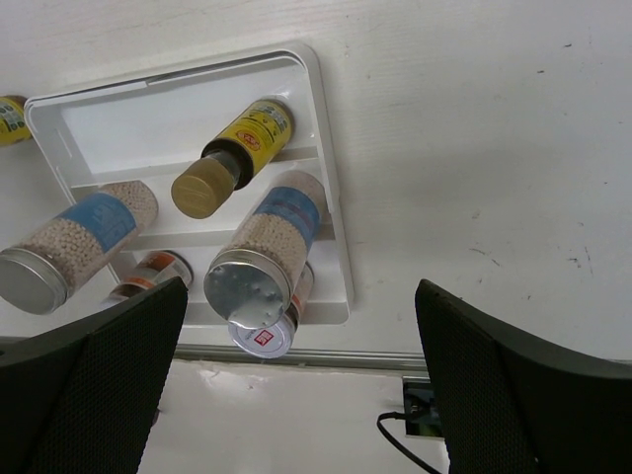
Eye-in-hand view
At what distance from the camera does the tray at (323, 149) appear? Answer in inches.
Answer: Around 12.3 in
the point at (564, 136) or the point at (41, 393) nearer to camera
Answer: The point at (41, 393)
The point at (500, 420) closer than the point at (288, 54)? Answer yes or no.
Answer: Yes
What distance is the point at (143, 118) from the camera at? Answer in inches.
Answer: Around 14.4 in
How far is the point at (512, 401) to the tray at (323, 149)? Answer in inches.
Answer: Around 10.3 in
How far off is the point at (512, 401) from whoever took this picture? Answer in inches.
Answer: Around 3.0 in
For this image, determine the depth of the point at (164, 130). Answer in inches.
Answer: Around 14.5 in
